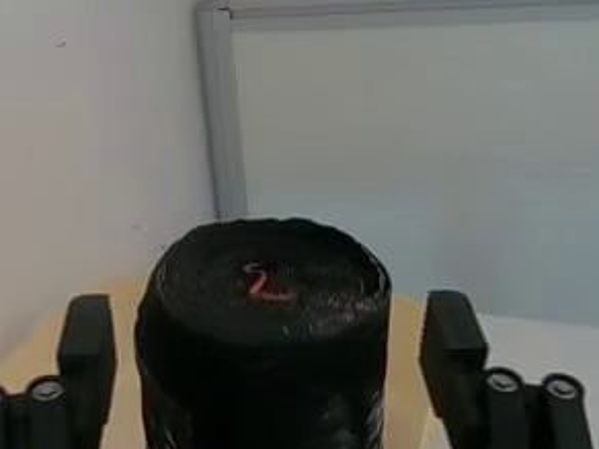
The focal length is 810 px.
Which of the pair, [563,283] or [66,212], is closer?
[66,212]

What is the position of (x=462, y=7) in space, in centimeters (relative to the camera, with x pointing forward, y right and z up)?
(74.3, 14.8, 19.8)

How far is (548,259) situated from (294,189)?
265 millimetres

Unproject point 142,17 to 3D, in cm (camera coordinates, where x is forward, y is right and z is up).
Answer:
(70.1, -13.7, 18.0)

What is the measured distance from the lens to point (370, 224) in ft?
2.760

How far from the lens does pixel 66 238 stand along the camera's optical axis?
24.22 inches

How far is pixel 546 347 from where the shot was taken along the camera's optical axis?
0.726 m

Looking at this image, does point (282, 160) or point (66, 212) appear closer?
point (66, 212)

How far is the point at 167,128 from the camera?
0.772 m

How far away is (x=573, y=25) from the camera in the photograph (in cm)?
72.9

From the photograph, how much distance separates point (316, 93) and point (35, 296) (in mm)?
357

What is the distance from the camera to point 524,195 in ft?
2.606

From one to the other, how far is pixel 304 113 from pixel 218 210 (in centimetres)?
15.5

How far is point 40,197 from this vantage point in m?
0.574

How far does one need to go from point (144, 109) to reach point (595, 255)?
0.455m

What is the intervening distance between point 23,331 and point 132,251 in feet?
0.570

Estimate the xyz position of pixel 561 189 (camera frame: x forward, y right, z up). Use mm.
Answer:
(784, 250, 33)

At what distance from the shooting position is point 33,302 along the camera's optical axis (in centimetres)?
57.7

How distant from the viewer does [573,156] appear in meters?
0.771

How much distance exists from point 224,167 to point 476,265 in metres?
0.281
